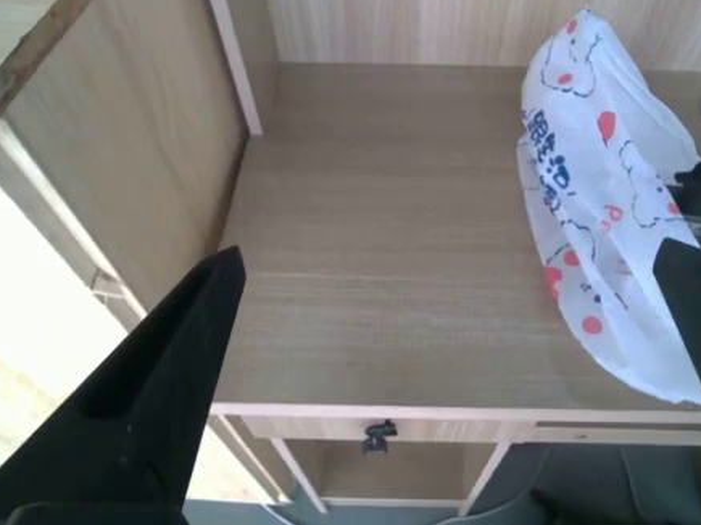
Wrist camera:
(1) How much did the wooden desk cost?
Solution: The photo can't show what the desk cost, so I can't tell.
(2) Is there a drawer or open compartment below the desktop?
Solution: Yes, there is.
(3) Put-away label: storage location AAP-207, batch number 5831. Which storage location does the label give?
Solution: The label gives storage location AAP-207.
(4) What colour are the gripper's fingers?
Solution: The gripper's fingers are black.
(5) If you measured from the camera, how much farther would the spot at 266,213 be than the spot at 160,269, in m? No need to be exact. Number only.
Solution: 0.09
(6) From where this photo was taken, how far away is the spot at 337,332, in m? No need to be exact. Number only.
Solution: 0.48
(7) I want to know how far the spot at 266,213 is from the shopping bag at 593,177. Use m. No need to be exact. Number only.
Solution: 0.32
(8) Is the shopping bag at 593,177 less than 0.8 metres out from the lens?
Solution: Yes
